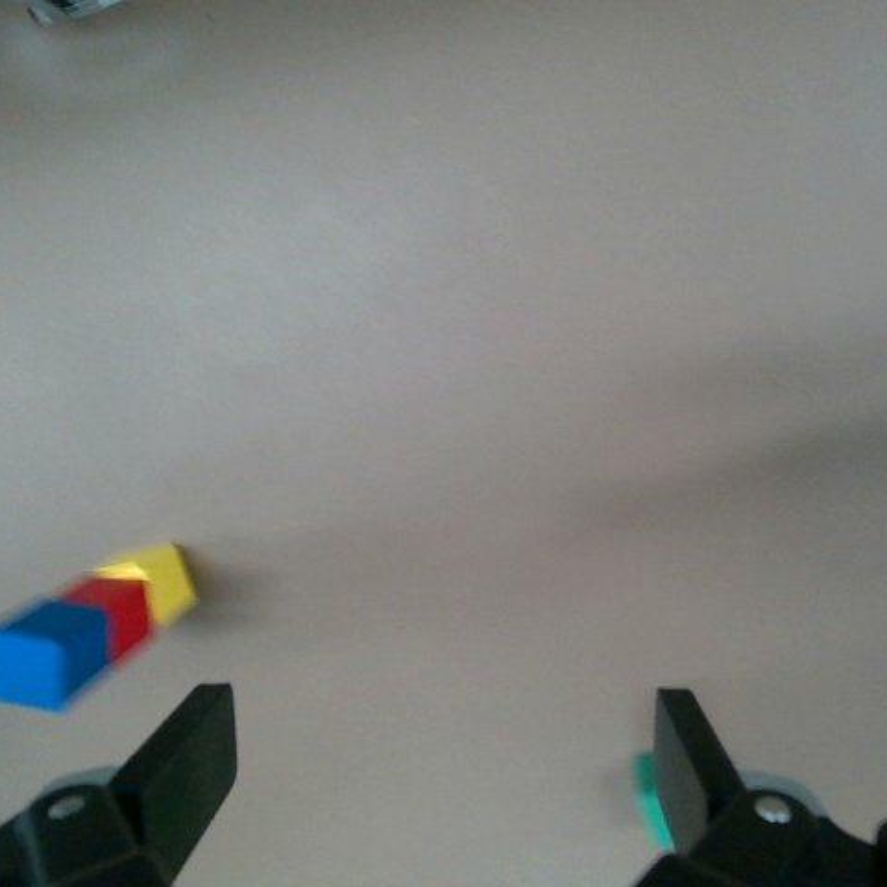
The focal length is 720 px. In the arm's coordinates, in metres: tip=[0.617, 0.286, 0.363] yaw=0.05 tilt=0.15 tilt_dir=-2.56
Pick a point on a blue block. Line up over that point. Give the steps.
Blue block: pixel (48, 647)
Going straight down, the gripper lands at: (546, 431)
Gap right in the picture ≈ -0.299 m
Gap up in the picture ≈ -0.113 m
Picture right, in the arm's axes = (cos(yaw), sin(yaw)) = (cos(0.05), sin(0.05)) = (0.999, 0.050)
Picture up, in the arm's axes = (-sin(yaw), cos(yaw)) = (-0.050, 0.999)
Move = gap right × picture right + gap up × picture up = -0.299 × (0.999, 0.050) + (-0.113) × (-0.050, 0.999) = (-0.293, -0.128) m
Goal = tip + move = (0.617, 0.286) + (-0.293, -0.128) = (0.324, 0.158) m
Distance to move = √((-0.293)² + (-0.128)²) = 0.320 m
Lined up already (within 0.02 m)? 0.320 ≥ 0.02, so no
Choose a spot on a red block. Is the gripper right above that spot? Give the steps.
Red block: pixel (115, 595)
Going straight down, the gripper lands at: (546, 431)
Gap right in the picture ≈ -0.299 m
Gap up in the picture ≈ -0.106 m
Picture right, in the arm's axes = (cos(yaw), sin(yaw)) = (cos(0.05), sin(0.05)) = (0.999, 0.050)
Picture up, in the arm's axes = (-sin(yaw), cos(yaw)) = (-0.050, 0.999)
Move = gap right × picture right + gap up × picture up = -0.299 × (0.999, 0.050) + (-0.106) × (-0.050, 0.999) = (-0.293, -0.121) m
Goal = tip + move = (0.617, 0.286) + (-0.293, -0.121) = (0.324, 0.165) m
Distance to move = √((-0.293)² + (-0.121)²) = 0.317 m
Lined up (within 0.02 m)? 0.317 ≥ 0.02, so no
